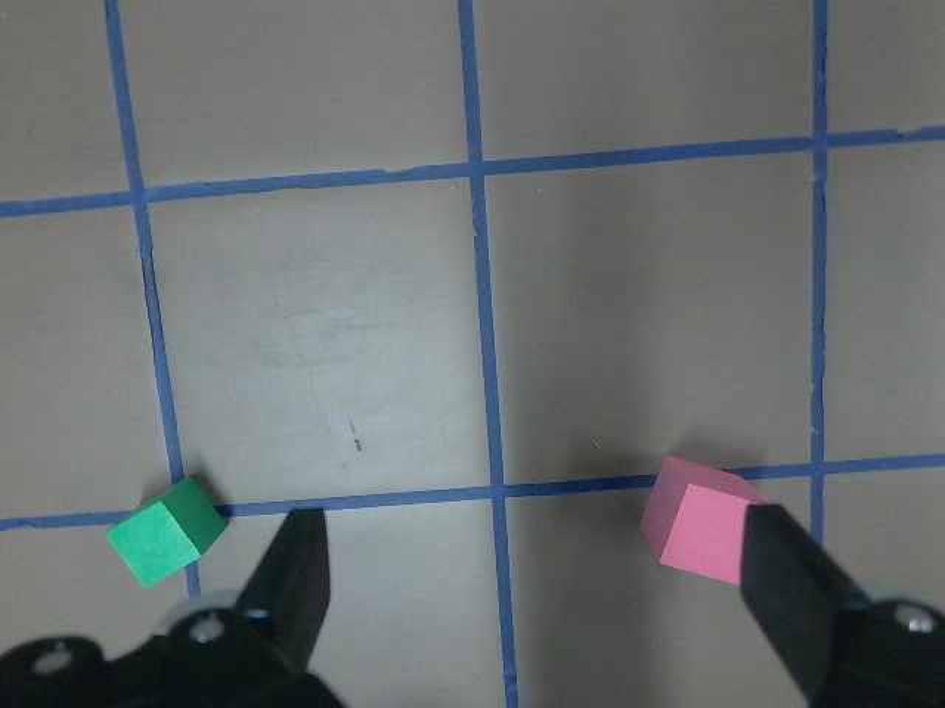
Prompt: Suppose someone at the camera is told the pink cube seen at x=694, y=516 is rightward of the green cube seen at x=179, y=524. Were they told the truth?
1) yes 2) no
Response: 1)

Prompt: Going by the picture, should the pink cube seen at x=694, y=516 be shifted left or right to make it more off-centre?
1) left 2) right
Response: 2)

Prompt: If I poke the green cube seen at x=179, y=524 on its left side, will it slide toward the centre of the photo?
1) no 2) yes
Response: 2)

